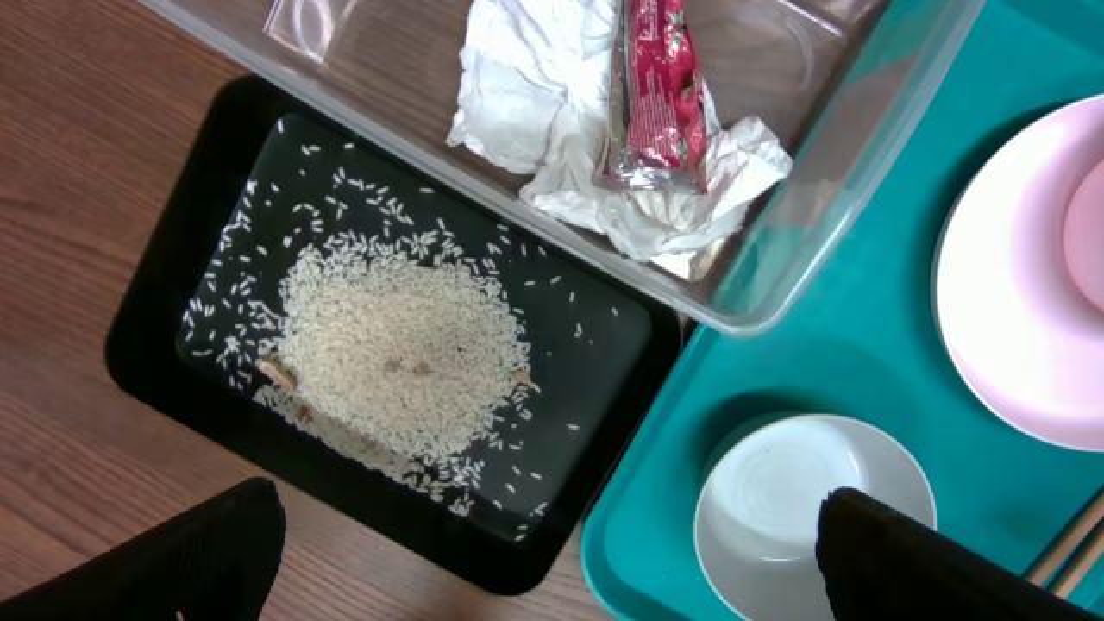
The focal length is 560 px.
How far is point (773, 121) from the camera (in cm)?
30.7
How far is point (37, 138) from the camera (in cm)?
32.6
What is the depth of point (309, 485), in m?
0.327
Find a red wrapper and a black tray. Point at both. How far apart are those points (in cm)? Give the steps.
Red wrapper: pixel (652, 157), depth ≈ 26.0 cm
Black tray: pixel (504, 566), depth ≈ 32.5 cm
Offset in the image plane ≈ 23.2 cm
Depth offset = 32.5 - 26.0 = 6.5 cm
Distance = sqrt(offset in the image plane^2 + depth offset^2) = sqrt(23.2^2 + 6.5^2) = 24.1 cm
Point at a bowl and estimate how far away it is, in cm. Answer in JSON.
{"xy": [815, 454], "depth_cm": 32.2}
